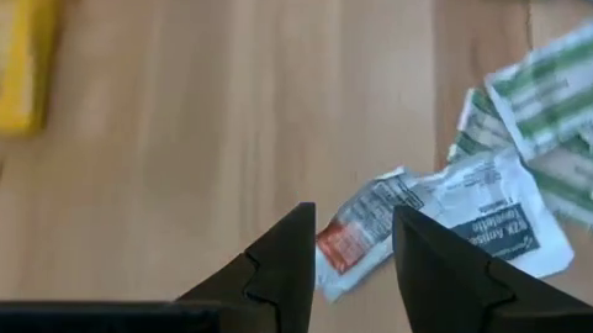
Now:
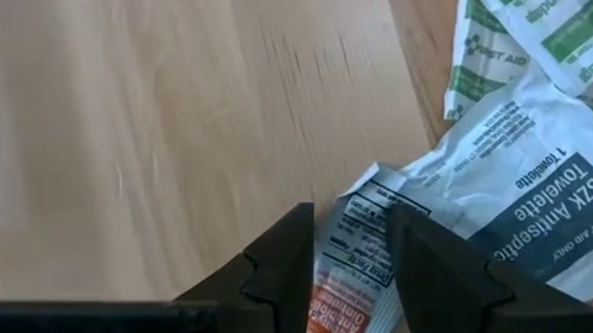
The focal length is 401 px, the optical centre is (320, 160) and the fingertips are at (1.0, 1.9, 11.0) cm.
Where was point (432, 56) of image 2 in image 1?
[450, 113]
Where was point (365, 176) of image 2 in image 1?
[393, 173]
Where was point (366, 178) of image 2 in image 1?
[393, 174]
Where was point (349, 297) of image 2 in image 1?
[358, 238]
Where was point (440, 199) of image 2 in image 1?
[434, 200]
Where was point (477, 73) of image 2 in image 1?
[472, 137]
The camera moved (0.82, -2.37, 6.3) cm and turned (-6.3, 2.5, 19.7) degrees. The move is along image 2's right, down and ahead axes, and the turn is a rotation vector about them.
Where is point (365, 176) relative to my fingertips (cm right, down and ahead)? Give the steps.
In image 1: (393, 173)
Lens distortion: small
Corrected for the turn = (393, 173) rotated by (6.3, -2.5, -19.7) degrees = (368, 107)
Shift in y = 107 - 176 = -69 px
Pixels from centre = 107 - 160 = -53 px
Depth = (focal length × move down - pixels from centre × move ahead) / shift = (401 × (-2.37) - (-53) × 6.3) / (-69) = (-950.37 - (-333.9)) / (-69) = -616.47 / (-69) = 8.9 cm
Right of the camera = (x - centre x) × depth / focal length = (365 - 320) × 8.9 / 401 = 1.0 cm
Down from the camera = (y - centre y) × depth / focal length = (176 - 160) × 8.9 / 401 = 0.4 cm
From the fingertips = (right, down, depth) - fingertips = (1.0, 0.4, 8.9) - (1.0, 1.9, 11.0) = (0.0, -1.5, -2.1) cm
Between the fingers? no
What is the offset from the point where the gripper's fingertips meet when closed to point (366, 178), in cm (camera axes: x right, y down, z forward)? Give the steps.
In image 1: (393, 174)
Lens distortion: small
Corrected for the turn = (393, 174) rotated by (6.3, -2.5, -19.7) degrees = (369, 108)
Shift in y = 108 - 178 = -70 px
Pixels from centre = 108 - 160 = -52 px
Depth = (focal length × move down - pixels from centre × move ahead) / shift = (401 × (-2.37) - (-52) × 6.3) / (-70) = (-950.37 - (-327.6)) / (-70) = -622.77 / (-70) = 8.9 cm
Right of the camera = (x - centre x) × depth / focal length = (366 - 320) × 8.9 / 401 = 1.0 cm
Down from the camera = (y - centre y) × depth / focal length = (178 - 160) × 8.9 / 401 = 0.4 cm
From the fingertips = (right, down, depth) - fingertips = (1.0, 0.4, 8.9) - (1.0, 1.9, 11.0) = (0.0, -1.5, -2.1) cm
Between the fingers? no
